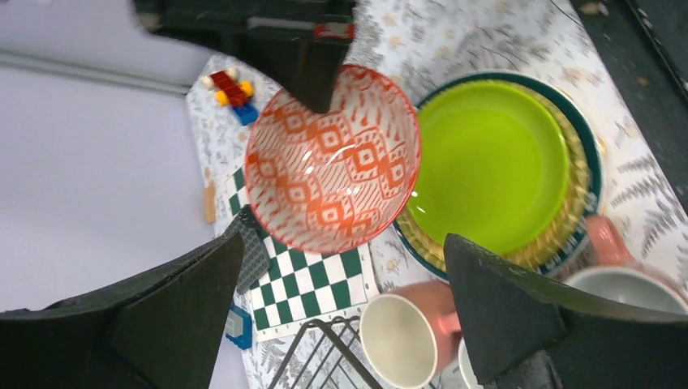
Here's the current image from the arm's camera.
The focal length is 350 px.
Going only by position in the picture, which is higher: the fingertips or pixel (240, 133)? Pixel (240, 133).
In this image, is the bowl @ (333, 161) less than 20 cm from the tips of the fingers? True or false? True.
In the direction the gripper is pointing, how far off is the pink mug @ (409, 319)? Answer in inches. 2.1 in.
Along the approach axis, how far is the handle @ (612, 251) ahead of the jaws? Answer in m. 0.034 m.
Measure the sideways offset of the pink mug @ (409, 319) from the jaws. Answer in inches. Right 2.7 in.
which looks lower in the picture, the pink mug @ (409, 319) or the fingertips The pink mug @ (409, 319).
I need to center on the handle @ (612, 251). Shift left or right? Right.
